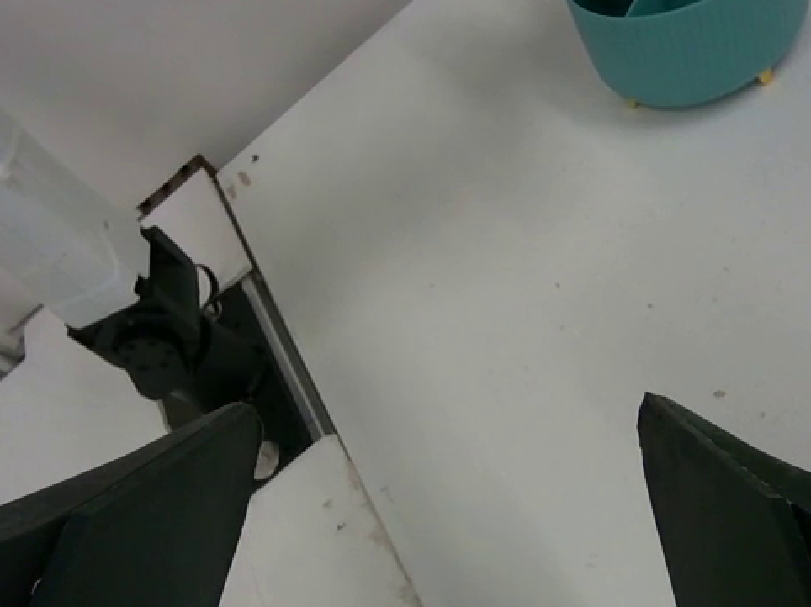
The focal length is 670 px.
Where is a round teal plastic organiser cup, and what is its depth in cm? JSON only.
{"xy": [641, 5], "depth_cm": 41.6}
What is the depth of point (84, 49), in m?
0.609
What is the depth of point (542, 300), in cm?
44.0
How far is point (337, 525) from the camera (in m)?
0.431
